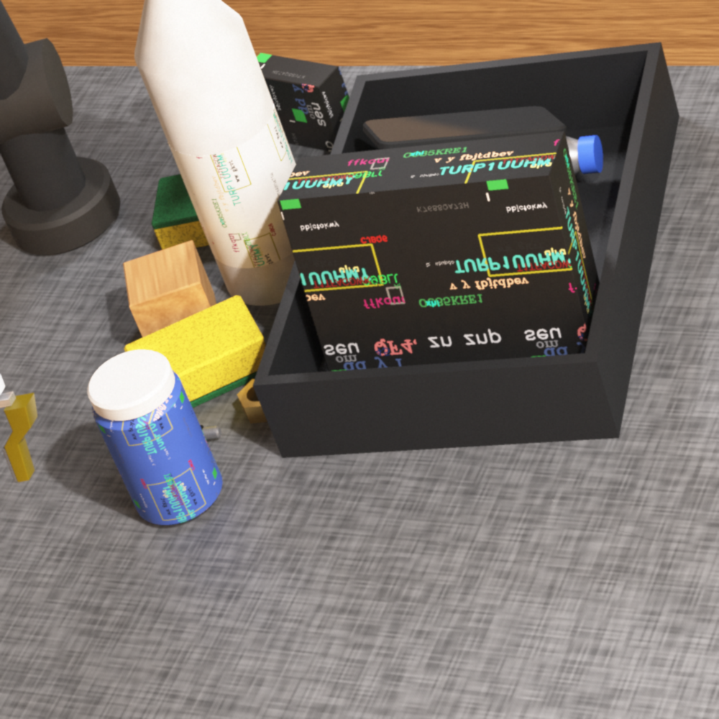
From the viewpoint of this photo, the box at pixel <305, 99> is 2.22 meters away.
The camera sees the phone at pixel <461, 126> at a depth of 2.08 meters.
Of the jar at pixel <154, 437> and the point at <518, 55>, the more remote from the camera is the point at <518, 55>.
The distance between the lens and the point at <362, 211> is 1.91 meters.
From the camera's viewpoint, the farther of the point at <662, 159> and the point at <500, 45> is the point at <500, 45>.
